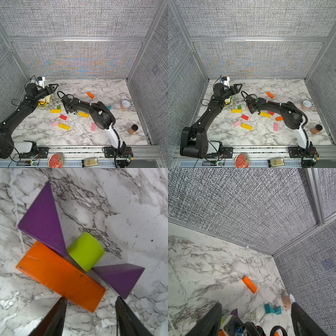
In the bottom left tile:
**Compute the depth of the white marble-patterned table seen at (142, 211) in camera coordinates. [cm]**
Around 14.0cm

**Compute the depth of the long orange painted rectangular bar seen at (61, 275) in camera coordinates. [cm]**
Around 9.0cm

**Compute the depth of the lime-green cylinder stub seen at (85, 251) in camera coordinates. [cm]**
Around 9.7cm

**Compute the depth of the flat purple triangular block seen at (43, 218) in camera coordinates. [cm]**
Around 7.2cm

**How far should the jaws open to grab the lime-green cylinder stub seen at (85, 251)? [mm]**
Around 30mm

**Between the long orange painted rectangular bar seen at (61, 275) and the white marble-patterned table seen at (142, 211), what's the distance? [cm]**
Around 13.9cm

